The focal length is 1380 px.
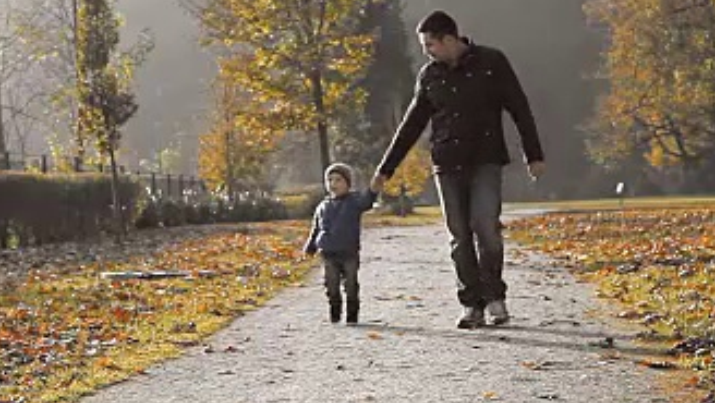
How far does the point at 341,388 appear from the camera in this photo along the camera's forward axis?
7586 mm

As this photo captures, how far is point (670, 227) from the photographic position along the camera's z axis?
23.9m

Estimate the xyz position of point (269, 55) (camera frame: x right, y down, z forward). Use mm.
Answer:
(-2049, -3390, 31916)

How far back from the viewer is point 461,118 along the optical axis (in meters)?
9.74

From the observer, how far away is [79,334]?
10845 mm

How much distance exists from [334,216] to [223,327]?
129 cm

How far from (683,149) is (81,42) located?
40.3m

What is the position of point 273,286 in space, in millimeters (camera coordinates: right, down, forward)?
(-918, 929, 15135)

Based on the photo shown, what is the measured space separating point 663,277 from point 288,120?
19.7 meters

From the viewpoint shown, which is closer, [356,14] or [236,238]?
[236,238]

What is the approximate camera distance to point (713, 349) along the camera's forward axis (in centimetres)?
853

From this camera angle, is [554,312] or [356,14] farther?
[356,14]

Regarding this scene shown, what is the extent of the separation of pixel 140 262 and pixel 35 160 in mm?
21214

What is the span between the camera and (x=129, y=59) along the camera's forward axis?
3144cm

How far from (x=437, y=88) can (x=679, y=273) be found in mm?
5351

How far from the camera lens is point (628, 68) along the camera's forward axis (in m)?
51.1

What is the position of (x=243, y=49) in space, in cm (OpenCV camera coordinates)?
(-291, -389, 3502)

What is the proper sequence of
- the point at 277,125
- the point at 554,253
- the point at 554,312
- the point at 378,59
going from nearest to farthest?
1. the point at 554,312
2. the point at 554,253
3. the point at 277,125
4. the point at 378,59

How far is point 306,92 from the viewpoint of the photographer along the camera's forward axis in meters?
32.9

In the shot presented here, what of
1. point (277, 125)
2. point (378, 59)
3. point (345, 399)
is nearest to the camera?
point (345, 399)

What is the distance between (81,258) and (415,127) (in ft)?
39.8

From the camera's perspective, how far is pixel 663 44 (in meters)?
39.0

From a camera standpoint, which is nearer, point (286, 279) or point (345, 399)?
point (345, 399)
